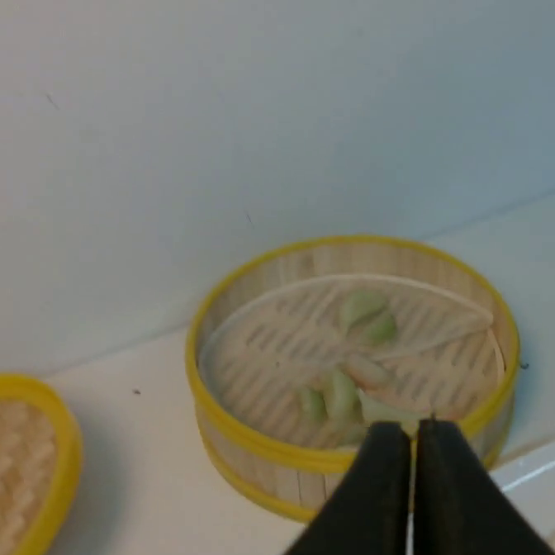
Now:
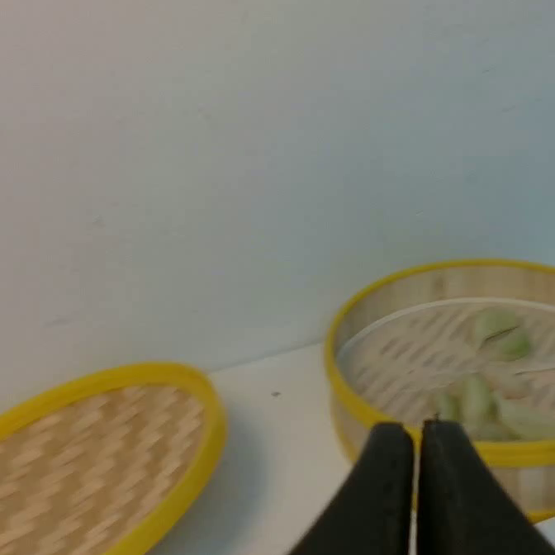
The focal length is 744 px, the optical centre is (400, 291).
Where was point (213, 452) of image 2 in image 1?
[67, 486]
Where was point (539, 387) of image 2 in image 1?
[402, 375]
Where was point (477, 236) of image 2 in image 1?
[342, 210]
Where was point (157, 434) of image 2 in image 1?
[7, 458]
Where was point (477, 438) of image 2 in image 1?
[342, 440]
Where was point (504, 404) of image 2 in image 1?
[366, 399]
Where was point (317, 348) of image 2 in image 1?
[179, 338]
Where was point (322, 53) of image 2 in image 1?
[160, 37]
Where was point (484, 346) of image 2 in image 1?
[351, 331]
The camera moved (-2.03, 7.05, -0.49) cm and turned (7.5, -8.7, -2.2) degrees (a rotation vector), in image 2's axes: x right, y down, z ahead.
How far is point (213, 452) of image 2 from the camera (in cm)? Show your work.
Match in image 1: (67, 486)
Lens distortion: small
With the camera's turn undone = (67, 486) rotated by (-7.5, 8.7, 2.2) degrees = (175, 569)
Parallax in y = 569 − 452 = 117 px
Pixels from centre = 569 − 291 = 278 px
Depth = (focal length × move down − pixels from centre × move ahead) / parallax = (744 × 7.05 − 278 × (-0.49)) / 117 = (5245.2 − (-136.22)) / 117 = 5381.42 / 117 = 46.0 cm
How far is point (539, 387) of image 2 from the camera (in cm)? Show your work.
Match in image 1: (402, 375)
Lens distortion: small
With the camera's turn undone = (402, 375) rotated by (-7.5, 8.7, 2.2) degrees = (512, 480)
Parallax in y = 480 − 387 = 93 px
Pixels from centre = 480 − 291 = 189 px
Depth = (focal length × move down − pixels from centre × move ahead) / parallax = (744 × 7.05 − 189 × (-0.49)) / 93 = (5245.2 − (-92.61)) / 93 = 5337.81 / 93 = 57.4 cm
